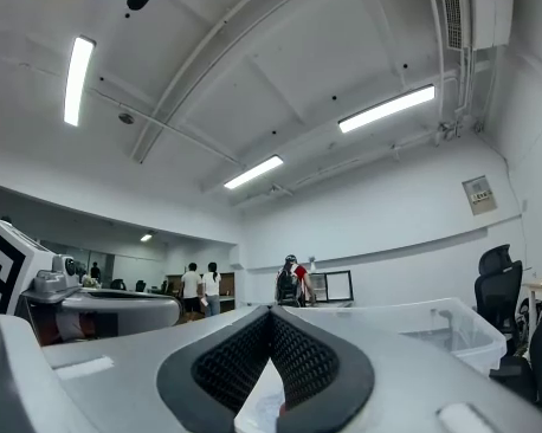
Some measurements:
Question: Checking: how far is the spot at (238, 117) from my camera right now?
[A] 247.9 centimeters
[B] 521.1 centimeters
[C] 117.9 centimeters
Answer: A

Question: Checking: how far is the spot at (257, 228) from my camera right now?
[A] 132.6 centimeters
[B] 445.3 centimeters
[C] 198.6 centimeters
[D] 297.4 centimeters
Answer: B

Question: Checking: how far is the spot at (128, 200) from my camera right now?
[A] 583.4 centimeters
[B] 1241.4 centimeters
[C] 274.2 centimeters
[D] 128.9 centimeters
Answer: C

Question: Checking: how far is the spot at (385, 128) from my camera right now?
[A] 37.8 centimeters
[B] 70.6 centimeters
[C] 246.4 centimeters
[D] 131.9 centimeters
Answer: C

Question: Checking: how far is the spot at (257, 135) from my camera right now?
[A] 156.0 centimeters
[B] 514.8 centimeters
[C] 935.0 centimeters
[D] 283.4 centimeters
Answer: D

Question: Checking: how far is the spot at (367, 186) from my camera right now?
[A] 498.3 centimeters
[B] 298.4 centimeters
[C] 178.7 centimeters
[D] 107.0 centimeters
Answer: B

